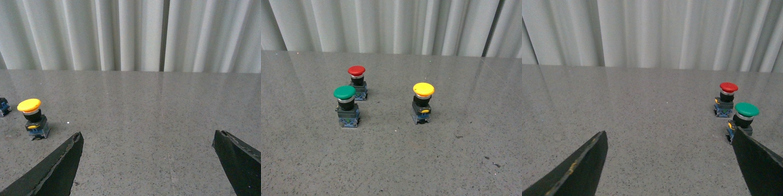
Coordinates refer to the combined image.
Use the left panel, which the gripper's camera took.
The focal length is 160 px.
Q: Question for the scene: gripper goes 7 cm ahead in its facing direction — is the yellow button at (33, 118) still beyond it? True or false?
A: true
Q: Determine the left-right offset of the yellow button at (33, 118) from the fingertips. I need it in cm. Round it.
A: left 19
